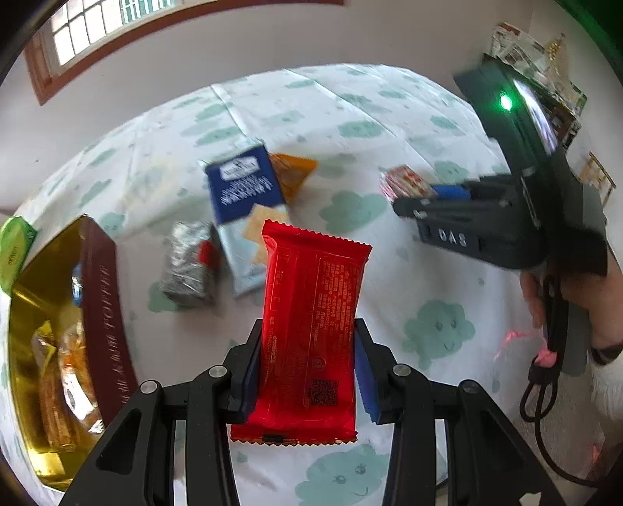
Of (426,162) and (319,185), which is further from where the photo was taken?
(426,162)

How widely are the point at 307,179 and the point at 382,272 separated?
0.116 meters

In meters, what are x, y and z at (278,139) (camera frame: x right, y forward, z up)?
(-0.039, 0.261, 0.151)

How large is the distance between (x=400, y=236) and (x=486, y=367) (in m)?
0.134

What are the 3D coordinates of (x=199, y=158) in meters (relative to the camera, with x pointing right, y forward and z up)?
(-0.134, 0.246, 0.128)

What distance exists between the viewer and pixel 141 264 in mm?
177

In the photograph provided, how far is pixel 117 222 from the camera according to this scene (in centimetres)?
20.1

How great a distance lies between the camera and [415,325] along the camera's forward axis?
0.157 meters

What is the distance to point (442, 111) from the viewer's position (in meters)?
0.345

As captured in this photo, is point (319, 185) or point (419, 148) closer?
point (319, 185)

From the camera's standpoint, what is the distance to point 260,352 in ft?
0.311

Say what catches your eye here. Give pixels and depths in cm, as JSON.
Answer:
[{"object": "red packet", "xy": [311, 323], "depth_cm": 10.2}]

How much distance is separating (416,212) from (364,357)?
0.397 ft

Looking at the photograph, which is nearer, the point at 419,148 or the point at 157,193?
the point at 157,193

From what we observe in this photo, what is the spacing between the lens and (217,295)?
0.545 ft

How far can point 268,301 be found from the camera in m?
0.102

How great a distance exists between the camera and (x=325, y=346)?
10.1 centimetres

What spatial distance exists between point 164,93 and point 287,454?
126.6cm
